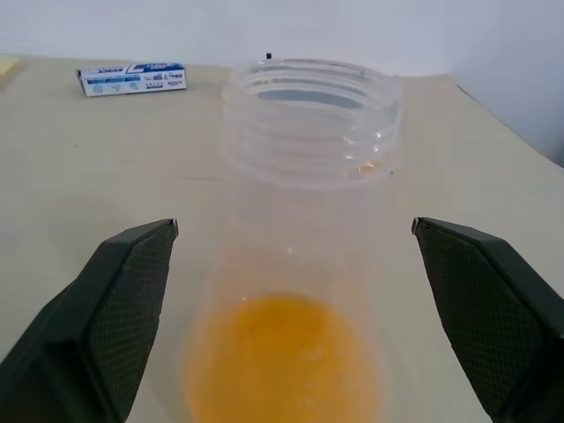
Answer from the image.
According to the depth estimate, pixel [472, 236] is 7.8 cm from the camera.
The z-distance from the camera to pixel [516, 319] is 6.1 cm.
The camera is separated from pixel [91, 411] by 6.0 cm.
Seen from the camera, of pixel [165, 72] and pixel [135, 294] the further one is pixel [165, 72].
